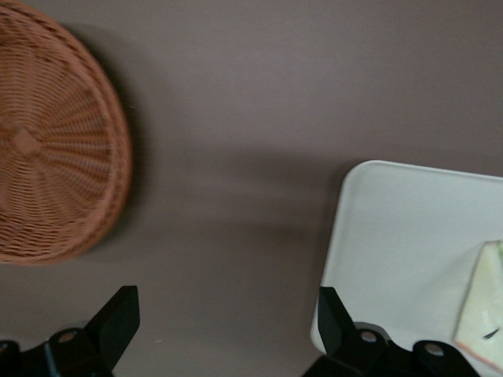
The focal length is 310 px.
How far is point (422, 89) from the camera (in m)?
0.319
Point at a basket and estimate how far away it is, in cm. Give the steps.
Location: (47, 149)
Edges: (66, 29), (66, 258)
Span in the image = 258 - 29 = 229 px
Real span: about 24.9 cm
Distance = focal length * real span / span in the image = 310 * 24.9 / 229 = 33.7 cm
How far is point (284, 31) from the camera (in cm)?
31.9
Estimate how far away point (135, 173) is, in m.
0.379
